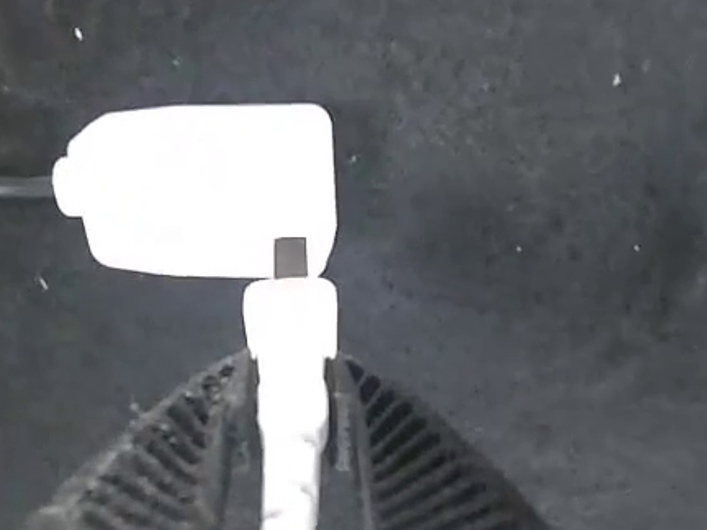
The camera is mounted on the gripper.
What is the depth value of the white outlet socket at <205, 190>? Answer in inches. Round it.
5
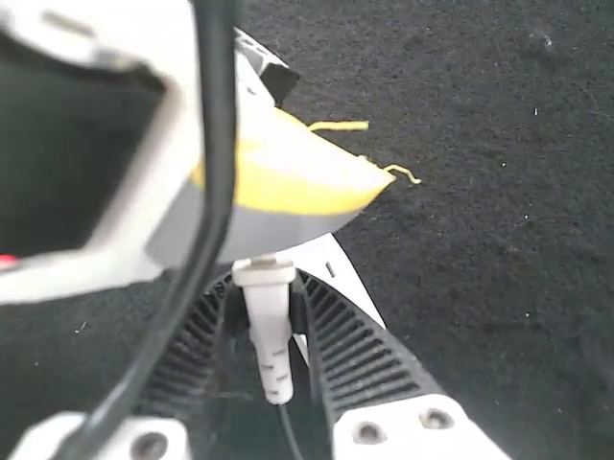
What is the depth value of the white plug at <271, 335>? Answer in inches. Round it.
5
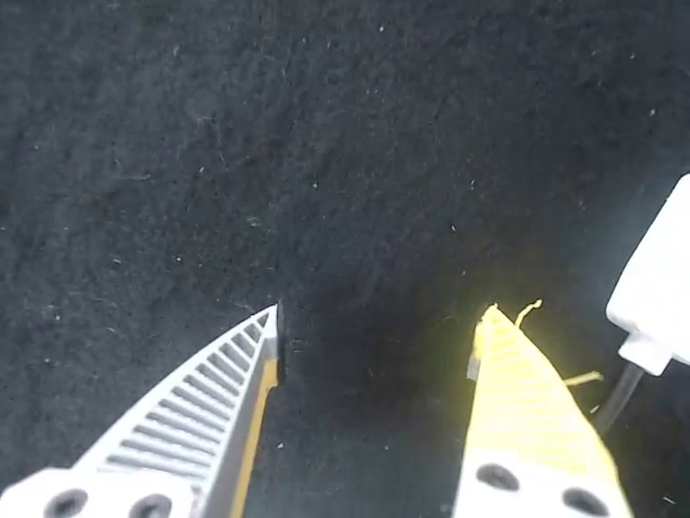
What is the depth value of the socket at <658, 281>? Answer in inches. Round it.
5
